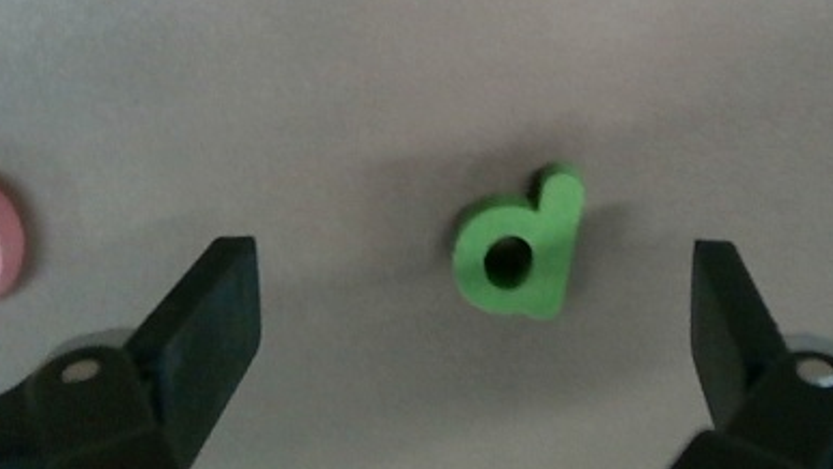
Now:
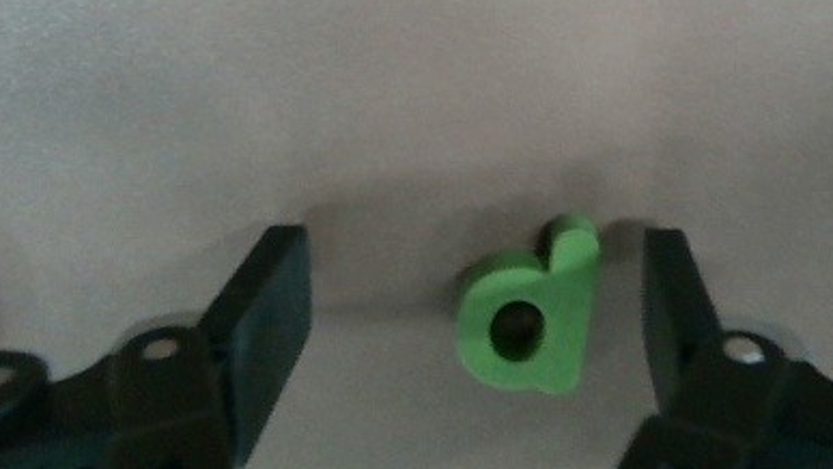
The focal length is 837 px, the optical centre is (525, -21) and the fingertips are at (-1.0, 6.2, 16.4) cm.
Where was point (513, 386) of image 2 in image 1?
[503, 311]
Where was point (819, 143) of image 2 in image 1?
[781, 106]
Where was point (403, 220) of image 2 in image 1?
[410, 163]
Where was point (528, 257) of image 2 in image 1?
[520, 198]
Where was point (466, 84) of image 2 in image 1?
[469, 44]
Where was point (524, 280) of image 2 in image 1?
[516, 218]
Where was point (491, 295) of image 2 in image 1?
[486, 230]
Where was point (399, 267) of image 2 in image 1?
[404, 204]
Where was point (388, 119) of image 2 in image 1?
[399, 73]
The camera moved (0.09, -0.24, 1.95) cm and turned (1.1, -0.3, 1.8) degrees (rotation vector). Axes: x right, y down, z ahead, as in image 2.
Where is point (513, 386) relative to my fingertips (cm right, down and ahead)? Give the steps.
In image 1: (503, 311)
Lens distortion: small
With the camera's turn undone = (503, 311) rotated by (-1.1, 0.3, -1.8) degrees = (518, 330)
Disparity in y = 330 − 386 = -56 px
Pixels from centre = 330 − (-21) = 351 px
Depth = (focal length × move down − pixels from centre × move ahead) ÷ disparity = (837 × (-0.24) − 351 × 1.95) ÷ (-56) = (-200.88 − 684.45) ÷ (-56) = -885.33 ÷ (-56) = 15.8 cm
Right of the camera = (x − centre x) × depth ÷ focal length = (513 − 525) × 15.8 ÷ 837 = -0.2 cm
Down from the camera = (y − centre y) × depth ÷ focal length = (386 − (-21)) × 15.8 ÷ 837 = 7.7 cm
Offset = (right, down, depth) − fingertips = (-0.2, 7.7, 15.8) − (-1.0, 6.2, 16.4) = (0.8, 1.5, -0.6) cm
Would closing now pinch that exact spot? maybe
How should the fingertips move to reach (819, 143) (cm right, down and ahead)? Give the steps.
In image 1: (781, 106)
Lens distortion: small
With the camera's turn undone = (781, 106) rotated by (-1.1, 0.3, -1.8) degrees = (791, 114)
Disparity in y = 114 − 143 = -29 px
Pixels from centre = 114 − (-21) = 135 px
Depth = (focal length × move down − pixels from centre × move ahead) ÷ disparity = (837 × (-0.24) − 135 × 1.95) ÷ (-29) = (-200.88 − 263.25) ÷ (-29) = -464.13 ÷ (-29) = 16.0 cm
Right of the camera = (x − centre x) × depth ÷ focal length = (819 − 525) × 16.0 ÷ 837 = 5.6 cm
Down from the camera = (y − centre y) × depth ÷ focal length = (143 − (-21)) × 16.0 ÷ 837 = 3.1 cm
Offset = (right, down, depth) − fingertips = (5.6, 3.1, 16.0) − (-1.0, 6.2, 16.4) = (6.6, -3.1, -0.4) cm
Would closing now pinch that exact spot? no
